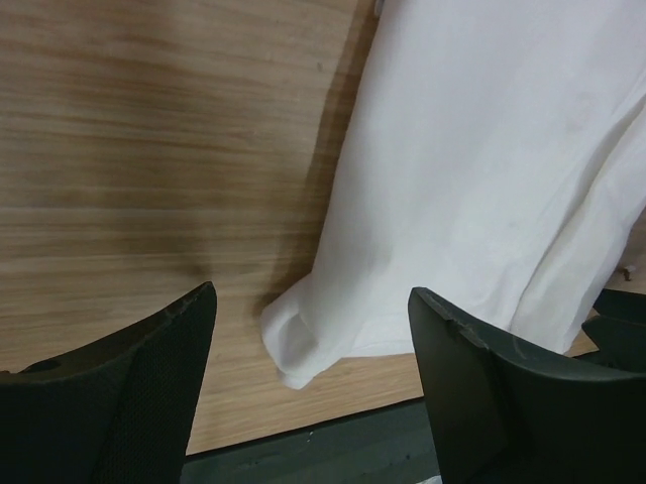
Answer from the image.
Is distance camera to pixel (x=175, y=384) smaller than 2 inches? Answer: No.
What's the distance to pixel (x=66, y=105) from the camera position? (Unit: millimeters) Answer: 107 millimeters, roughly.
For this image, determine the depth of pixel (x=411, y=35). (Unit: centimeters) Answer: Maybe 13.8 centimeters.
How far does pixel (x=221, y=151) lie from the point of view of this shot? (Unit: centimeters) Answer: 13.1 centimeters from the camera.
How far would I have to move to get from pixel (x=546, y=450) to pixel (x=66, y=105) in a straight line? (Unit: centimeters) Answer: It's about 13.5 centimeters.
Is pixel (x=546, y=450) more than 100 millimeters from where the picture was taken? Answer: No.
